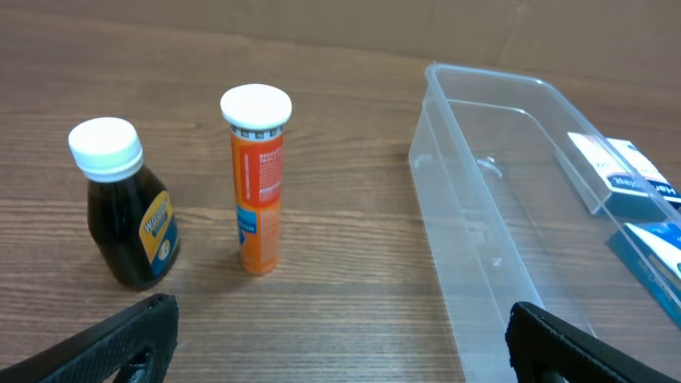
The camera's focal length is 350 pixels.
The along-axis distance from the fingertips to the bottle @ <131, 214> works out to 9 centimetres.
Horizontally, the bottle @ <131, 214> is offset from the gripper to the left.
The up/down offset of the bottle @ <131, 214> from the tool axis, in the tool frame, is 2 centimetres down.
